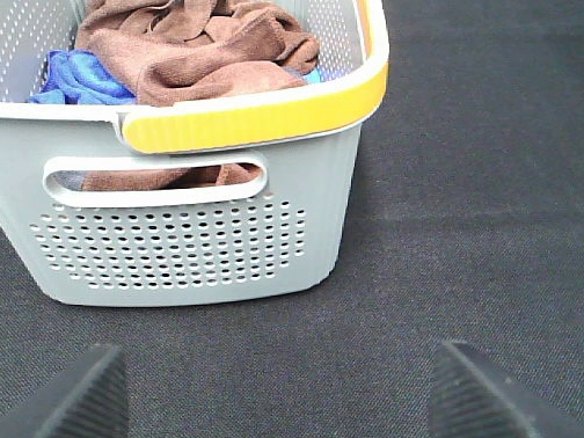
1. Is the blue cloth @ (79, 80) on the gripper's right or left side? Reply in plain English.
Should be left.
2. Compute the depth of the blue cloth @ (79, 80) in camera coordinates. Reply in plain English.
The camera is 48.5 cm from the blue cloth @ (79, 80).
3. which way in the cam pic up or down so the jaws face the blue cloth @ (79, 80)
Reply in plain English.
Head up to aim at the blue cloth @ (79, 80).
